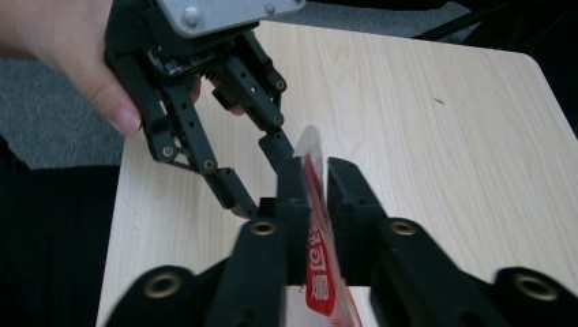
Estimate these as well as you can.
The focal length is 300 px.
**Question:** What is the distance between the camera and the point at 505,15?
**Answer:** I'd estimate 45.8 in.

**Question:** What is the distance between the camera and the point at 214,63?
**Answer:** I'd estimate 6.8 in.

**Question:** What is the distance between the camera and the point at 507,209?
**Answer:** I'd estimate 13.8 in.

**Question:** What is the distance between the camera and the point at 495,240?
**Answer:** I'd estimate 13.0 in.

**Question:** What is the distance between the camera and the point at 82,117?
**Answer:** I'd estimate 37.3 in.

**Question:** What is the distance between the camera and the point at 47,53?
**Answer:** I'd estimate 6.1 in.

